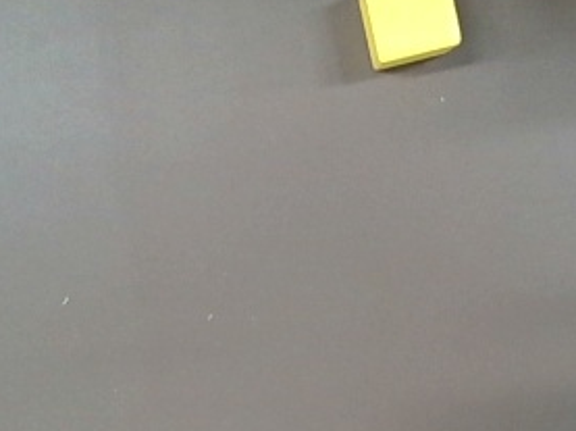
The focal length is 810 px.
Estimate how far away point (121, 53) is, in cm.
51.8
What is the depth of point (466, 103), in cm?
52.3
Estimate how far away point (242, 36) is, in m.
0.516
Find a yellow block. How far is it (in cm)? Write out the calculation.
Location: (406, 3)
Opposite edges: (365, 25), (454, 2)
Size in pixels = √((454 − 365)² + (25 − 2)²) = 92 px
Actual size ≈ 5.2 cm
Distance = focal length × actual size / size in pixels = 810 × 5.2 / 92 = 45.8 cm
